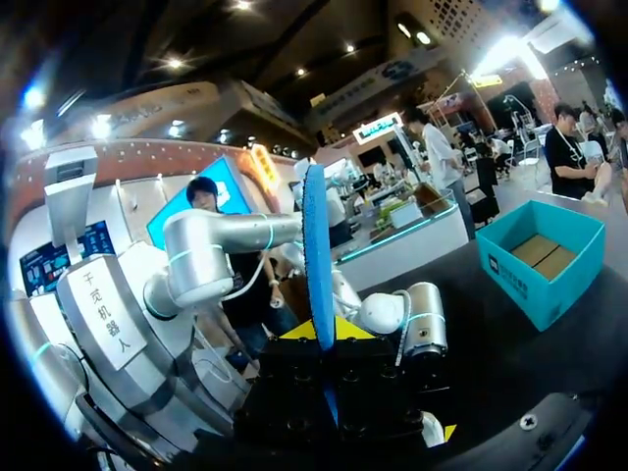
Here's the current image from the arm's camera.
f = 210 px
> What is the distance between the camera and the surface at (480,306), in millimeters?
Estimated at 436 millimeters.
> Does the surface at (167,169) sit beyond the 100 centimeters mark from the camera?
Yes.
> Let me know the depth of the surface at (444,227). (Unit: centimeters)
I'd say 118.6 centimeters.
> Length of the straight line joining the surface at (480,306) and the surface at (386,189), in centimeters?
~273.8 centimeters
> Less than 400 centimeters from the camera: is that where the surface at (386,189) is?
Yes.
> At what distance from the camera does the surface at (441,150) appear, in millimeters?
I'd estimate 1457 millimeters.
